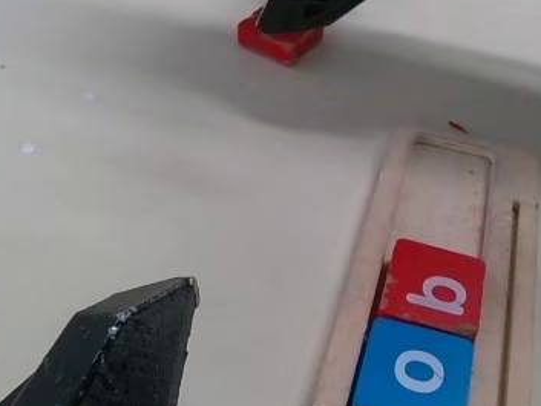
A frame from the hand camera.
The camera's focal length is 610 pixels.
Query: camera to the wooden tray @ <517, 392> longer than camera to point <117, 405>? True or false?
Result: true
Query: What distance is the red block @ <278, 37> from the camera at, in mm? Roughly is fine.
Result: Roughly 275 mm.
Query: What distance is there between point <117, 405> and the wooden tray @ <517, 392>, in mm? Roughly is fine.
Result: They're about 122 mm apart.
Query: i need the depth for point <308, 117>
Give it in mm. Roughly is fine.
Result: 252 mm from the camera.
